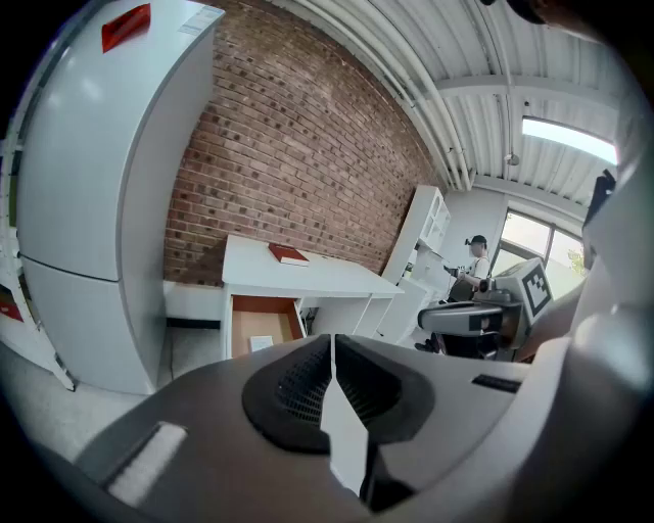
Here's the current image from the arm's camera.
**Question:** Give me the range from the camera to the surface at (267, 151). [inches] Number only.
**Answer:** 33.3

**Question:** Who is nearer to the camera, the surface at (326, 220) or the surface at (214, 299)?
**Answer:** surface at (214, 299)

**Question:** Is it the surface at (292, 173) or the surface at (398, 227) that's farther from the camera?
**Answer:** surface at (398, 227)

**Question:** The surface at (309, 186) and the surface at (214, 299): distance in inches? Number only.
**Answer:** 42.9

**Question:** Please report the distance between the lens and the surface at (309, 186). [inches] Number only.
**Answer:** 43.1

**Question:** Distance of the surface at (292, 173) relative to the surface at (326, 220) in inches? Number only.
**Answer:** 18.3

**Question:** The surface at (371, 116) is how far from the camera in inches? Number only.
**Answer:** 44.3

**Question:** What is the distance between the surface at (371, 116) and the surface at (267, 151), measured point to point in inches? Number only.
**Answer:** 41.6

